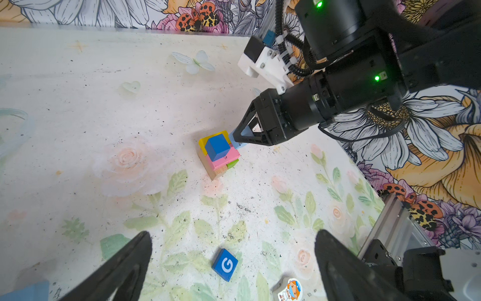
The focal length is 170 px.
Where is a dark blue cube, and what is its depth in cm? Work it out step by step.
Position in the image: (224, 265)
Opposite edges: (215, 259), (234, 270)
Apparent size = sqrt((234 - 215)^2 + (270 - 259)^2) = 22 px
Actual size: about 3.3 cm
Distance = focal length * actual size / apparent size = 170 * 3.3 / 22 = 25.5 cm
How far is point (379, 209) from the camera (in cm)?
48.0
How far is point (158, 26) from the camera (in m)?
0.501
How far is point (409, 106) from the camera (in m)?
0.463
